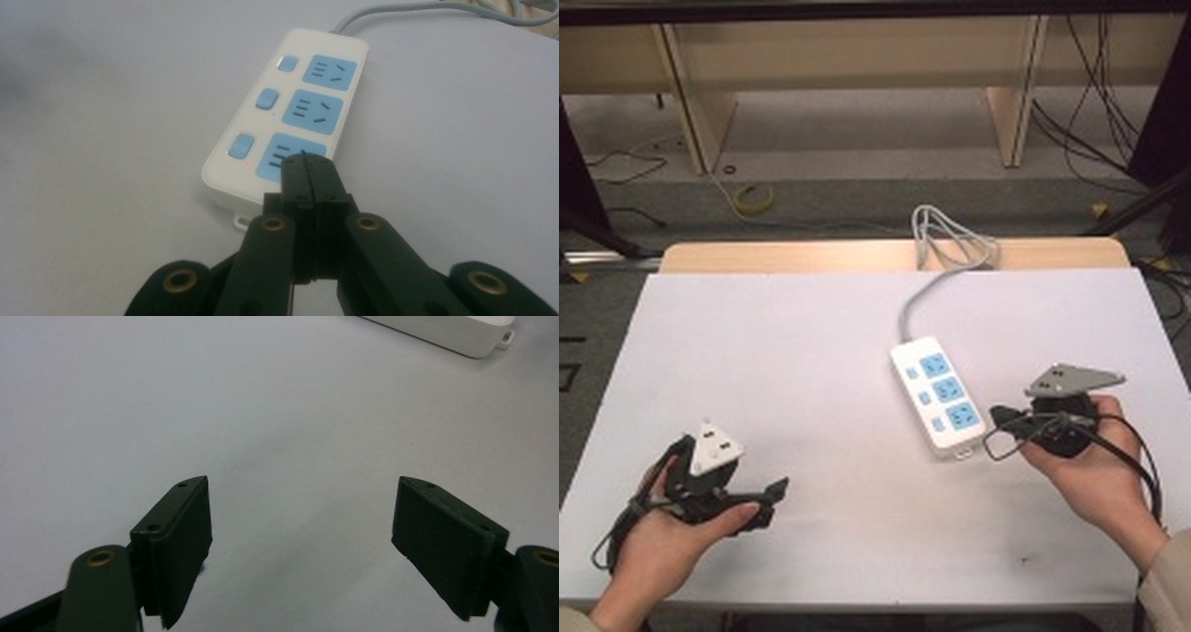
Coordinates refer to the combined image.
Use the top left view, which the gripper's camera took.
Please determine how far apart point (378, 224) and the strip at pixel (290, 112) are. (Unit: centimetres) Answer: 13.0 centimeters.
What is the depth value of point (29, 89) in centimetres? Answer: 25.7 centimeters.
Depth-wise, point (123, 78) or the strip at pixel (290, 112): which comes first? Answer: The strip at pixel (290, 112).
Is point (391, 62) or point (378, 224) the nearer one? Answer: Point (378, 224).
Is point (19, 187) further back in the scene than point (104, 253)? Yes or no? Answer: Yes.
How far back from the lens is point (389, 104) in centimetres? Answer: 23.5 centimeters.
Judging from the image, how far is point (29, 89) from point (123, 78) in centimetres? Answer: 8.3 centimeters.
